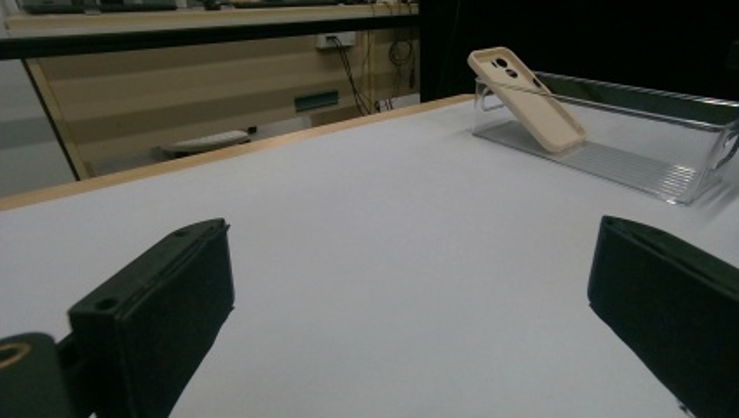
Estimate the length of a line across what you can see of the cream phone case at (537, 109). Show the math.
True size ~ 17.0 cm
Endpoints: (484, 50), (570, 146)
Size in the image = sqrt((570 - 484)**2 + (146 - 50)**2) = 129 px
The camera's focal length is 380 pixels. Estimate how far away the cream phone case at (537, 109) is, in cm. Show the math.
Depth = focal length * true size / size in the image = 380 * 17.0 / 129 = 50.1 cm
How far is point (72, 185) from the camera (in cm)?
44.1
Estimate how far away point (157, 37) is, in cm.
96.4
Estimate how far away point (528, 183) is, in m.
0.378
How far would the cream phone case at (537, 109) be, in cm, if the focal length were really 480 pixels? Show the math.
Depth = focal length * true size / size in the image = 480 * 17.0 / 129 = 63.3 cm
